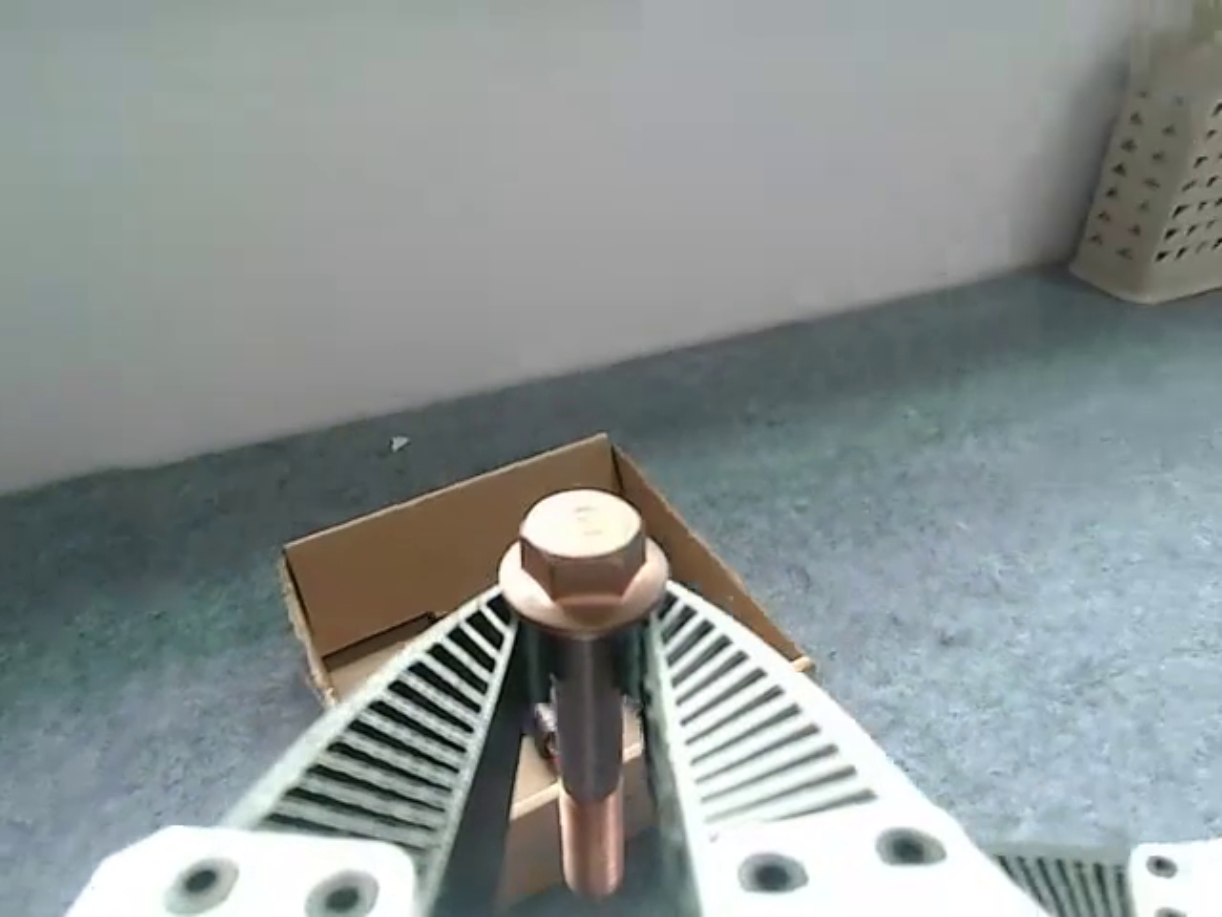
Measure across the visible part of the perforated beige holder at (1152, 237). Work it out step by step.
Real size ~ 14.3 cm
Opposite edges: (1146, 79), (1146, 302)
Size in the image = 302 - 79 = 223 px
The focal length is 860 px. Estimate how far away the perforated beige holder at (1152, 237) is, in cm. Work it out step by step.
Depth = focal length * real size / size in the image = 860 * 14.3 / 223 = 55.1 cm
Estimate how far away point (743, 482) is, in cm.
45.7
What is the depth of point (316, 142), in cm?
42.3
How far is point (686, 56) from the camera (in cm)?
46.2
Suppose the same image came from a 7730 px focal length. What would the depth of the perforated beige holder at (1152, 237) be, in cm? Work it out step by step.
Depth = focal length * real size / size in the image = 7730 * 14.3 / 223 = 495.7 cm
